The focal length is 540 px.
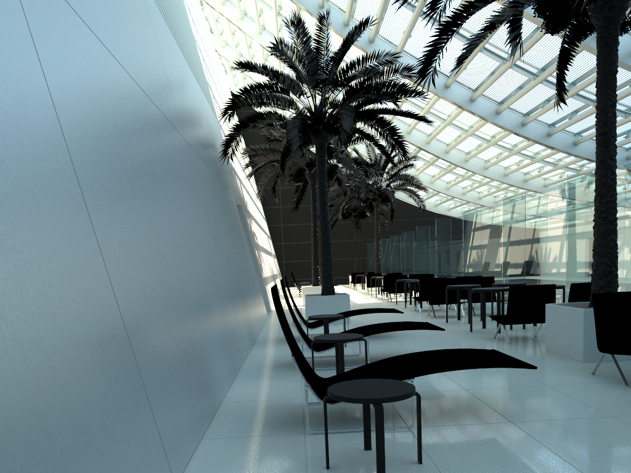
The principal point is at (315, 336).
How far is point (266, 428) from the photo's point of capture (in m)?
4.37

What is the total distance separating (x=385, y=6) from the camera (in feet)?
49.4

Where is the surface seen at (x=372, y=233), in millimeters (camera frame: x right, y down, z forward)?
(3902, -7076, 36779)

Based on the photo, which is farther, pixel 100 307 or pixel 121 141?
pixel 121 141

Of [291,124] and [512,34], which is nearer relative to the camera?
[512,34]

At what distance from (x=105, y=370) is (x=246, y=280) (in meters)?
8.71

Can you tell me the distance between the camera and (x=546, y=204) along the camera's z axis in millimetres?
10869

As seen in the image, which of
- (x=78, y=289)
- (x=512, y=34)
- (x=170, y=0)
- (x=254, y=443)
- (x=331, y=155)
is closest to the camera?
(x=78, y=289)

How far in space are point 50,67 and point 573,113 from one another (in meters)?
17.5

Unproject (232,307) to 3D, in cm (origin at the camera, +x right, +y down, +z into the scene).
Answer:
(-123, -43, 792)

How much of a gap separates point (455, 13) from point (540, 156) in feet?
49.5

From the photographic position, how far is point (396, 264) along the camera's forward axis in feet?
85.6

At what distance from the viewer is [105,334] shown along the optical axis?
2815mm

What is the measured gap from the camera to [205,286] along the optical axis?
244 inches

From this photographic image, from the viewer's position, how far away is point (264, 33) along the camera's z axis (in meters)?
23.0

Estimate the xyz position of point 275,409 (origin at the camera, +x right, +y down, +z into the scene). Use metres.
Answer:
(-0.37, 0.67, 4.97)

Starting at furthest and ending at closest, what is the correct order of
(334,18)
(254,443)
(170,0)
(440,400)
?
(334,18), (170,0), (440,400), (254,443)

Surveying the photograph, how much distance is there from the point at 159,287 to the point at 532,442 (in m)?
2.97

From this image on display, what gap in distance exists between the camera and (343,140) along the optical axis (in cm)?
1042

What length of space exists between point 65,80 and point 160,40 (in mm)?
5666

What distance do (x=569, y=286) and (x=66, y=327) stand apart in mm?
8824

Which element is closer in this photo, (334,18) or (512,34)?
(512,34)

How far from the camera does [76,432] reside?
2225mm
